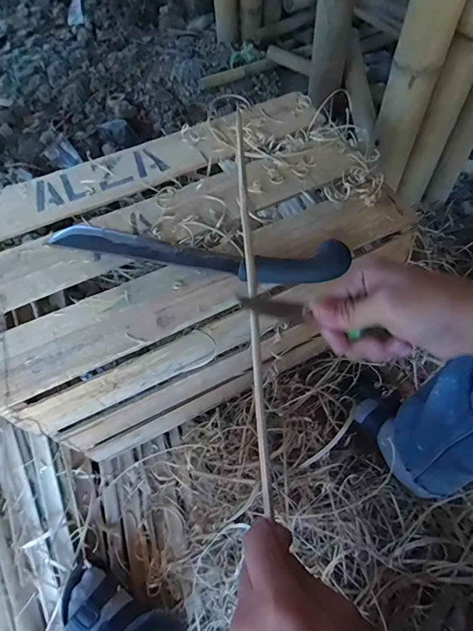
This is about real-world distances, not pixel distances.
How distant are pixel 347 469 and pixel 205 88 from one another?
119.3 centimetres

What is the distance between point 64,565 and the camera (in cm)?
68.1

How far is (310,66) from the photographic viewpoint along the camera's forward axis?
115.0cm

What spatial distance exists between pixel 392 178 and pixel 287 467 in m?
0.63

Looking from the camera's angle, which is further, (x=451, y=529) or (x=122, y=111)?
(x=122, y=111)

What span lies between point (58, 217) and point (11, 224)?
0.07 meters

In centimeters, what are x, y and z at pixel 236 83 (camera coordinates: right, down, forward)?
(-0.1, -74.1, 128.1)

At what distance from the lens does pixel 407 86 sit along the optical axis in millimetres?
691

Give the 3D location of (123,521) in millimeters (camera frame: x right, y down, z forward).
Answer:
(-203, 371, 723)

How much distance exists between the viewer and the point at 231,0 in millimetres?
1321

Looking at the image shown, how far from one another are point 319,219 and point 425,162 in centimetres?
47.0

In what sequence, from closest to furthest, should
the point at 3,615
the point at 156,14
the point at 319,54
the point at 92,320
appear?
1. the point at 92,320
2. the point at 3,615
3. the point at 319,54
4. the point at 156,14

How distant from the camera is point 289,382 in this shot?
787 millimetres

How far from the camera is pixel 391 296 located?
0.27 meters

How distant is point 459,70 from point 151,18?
1245 millimetres

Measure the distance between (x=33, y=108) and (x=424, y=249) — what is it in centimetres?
123.2

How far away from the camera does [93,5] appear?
1.55 m

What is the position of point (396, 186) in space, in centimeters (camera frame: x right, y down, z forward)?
(35.0, -28.2, 88.1)

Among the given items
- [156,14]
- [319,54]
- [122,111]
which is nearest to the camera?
[319,54]

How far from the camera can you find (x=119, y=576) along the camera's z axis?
0.67 metres

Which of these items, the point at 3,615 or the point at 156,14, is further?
the point at 156,14

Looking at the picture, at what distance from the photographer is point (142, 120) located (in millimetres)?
1264

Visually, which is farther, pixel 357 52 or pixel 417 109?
pixel 357 52
